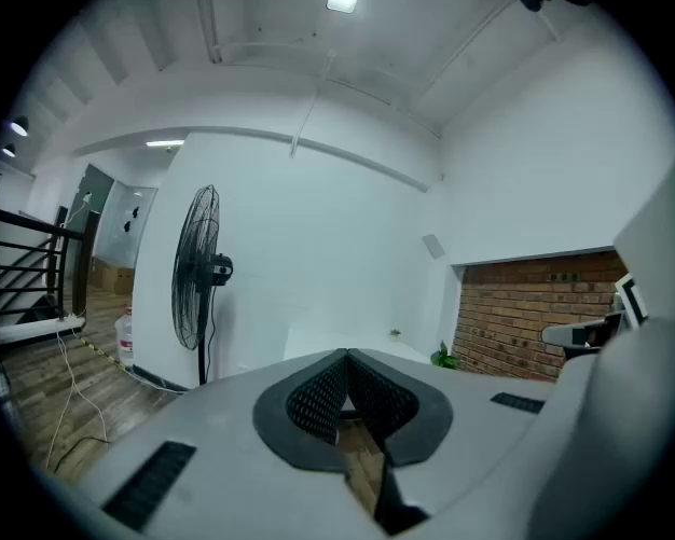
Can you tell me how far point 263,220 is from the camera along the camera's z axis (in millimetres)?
965

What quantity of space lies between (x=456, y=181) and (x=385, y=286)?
113.8cm

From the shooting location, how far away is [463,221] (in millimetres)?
1057

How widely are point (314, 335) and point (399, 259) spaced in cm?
82.4

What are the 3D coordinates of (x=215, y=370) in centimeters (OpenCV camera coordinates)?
(-80.4, 65.5, 82.2)

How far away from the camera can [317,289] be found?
1.036m

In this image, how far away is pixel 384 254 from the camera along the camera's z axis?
3.836 feet

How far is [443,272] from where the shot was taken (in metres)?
1.150

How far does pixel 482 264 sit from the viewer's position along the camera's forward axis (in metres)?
0.976

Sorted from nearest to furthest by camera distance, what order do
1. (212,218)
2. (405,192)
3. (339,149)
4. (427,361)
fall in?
(427,361), (212,218), (339,149), (405,192)

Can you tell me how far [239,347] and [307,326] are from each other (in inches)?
18.10

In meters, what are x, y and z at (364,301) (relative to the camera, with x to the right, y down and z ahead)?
(0.192, 0.219, 1.114)

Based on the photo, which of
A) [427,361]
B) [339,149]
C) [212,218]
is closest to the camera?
[427,361]

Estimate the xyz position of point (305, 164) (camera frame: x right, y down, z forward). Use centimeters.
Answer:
(-23.1, -76.0, 104.1)

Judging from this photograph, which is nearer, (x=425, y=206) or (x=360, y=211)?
(x=360, y=211)

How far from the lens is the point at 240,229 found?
926 mm

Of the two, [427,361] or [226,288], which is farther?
[226,288]

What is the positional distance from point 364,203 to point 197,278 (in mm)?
1116

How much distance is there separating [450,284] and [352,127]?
1500 millimetres

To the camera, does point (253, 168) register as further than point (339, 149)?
No

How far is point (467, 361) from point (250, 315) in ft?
5.056

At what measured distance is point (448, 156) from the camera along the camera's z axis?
4.027 ft

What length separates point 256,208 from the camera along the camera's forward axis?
0.953 metres
